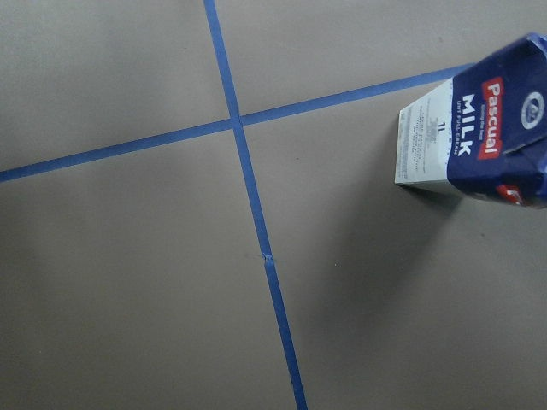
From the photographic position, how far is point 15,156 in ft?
1.222

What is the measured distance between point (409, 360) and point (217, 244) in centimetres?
21.6

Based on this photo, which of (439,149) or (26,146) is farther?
(26,146)

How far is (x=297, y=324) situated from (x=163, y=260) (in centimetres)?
14.2

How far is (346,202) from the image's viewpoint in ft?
1.232

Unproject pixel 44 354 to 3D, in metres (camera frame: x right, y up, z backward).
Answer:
(-0.220, -0.141, -0.381)

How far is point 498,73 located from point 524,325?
10.73 inches

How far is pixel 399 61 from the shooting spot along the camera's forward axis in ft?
1.215

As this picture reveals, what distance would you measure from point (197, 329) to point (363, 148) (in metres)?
0.234

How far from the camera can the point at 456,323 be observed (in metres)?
0.381

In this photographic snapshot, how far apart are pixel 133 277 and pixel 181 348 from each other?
82 mm

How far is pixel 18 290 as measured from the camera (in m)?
0.378

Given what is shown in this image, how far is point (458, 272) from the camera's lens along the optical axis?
0.379 m

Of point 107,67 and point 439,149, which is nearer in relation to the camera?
point 439,149

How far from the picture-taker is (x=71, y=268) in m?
0.377

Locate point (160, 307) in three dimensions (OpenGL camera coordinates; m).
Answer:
(-0.108, -0.095, -0.379)

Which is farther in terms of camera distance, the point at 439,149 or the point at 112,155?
the point at 112,155

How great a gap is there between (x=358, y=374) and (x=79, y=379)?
10.60 inches

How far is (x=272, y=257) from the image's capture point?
1.239 ft

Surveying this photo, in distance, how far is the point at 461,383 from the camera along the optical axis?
1.259 ft

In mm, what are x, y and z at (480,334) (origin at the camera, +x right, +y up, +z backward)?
(199, -122, -382)
